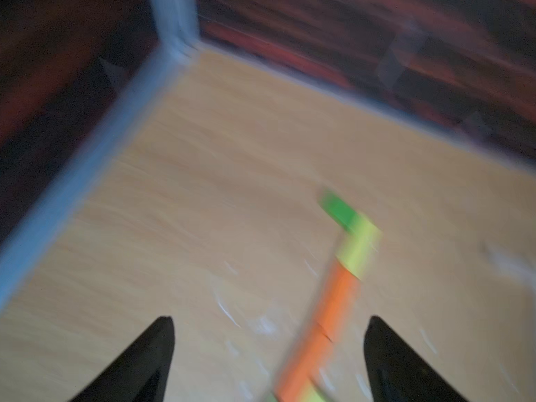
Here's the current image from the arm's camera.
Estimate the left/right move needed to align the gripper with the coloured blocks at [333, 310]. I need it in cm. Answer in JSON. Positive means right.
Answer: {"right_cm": 9.9}
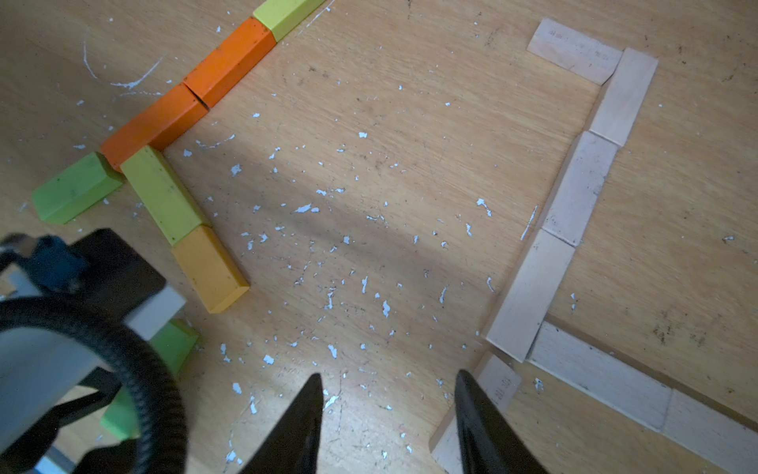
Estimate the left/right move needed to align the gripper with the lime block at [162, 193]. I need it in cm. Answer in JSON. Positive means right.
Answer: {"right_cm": -18.5}
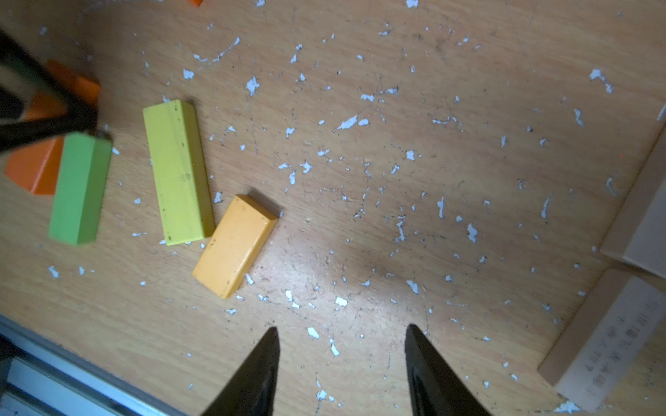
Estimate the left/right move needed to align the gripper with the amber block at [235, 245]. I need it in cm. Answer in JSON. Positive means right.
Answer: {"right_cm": -6.7}
